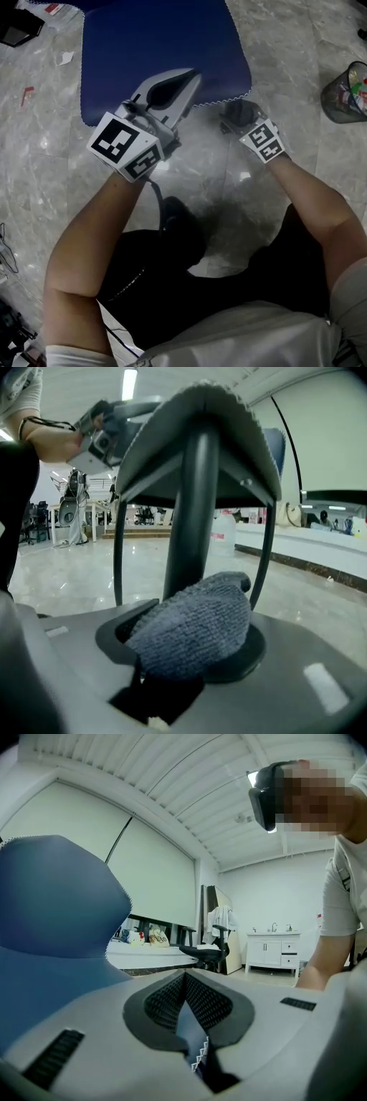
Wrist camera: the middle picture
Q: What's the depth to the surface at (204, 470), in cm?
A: 7.8 centimetres or so.
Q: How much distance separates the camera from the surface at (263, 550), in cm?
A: 27.4 centimetres.
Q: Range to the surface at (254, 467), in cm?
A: Roughly 11.1 centimetres.
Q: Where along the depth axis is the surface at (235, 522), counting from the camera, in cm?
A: I'd say 113.1 centimetres.
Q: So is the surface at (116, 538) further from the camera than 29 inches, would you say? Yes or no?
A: no
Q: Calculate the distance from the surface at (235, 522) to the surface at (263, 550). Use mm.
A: Estimated: 976 millimetres.
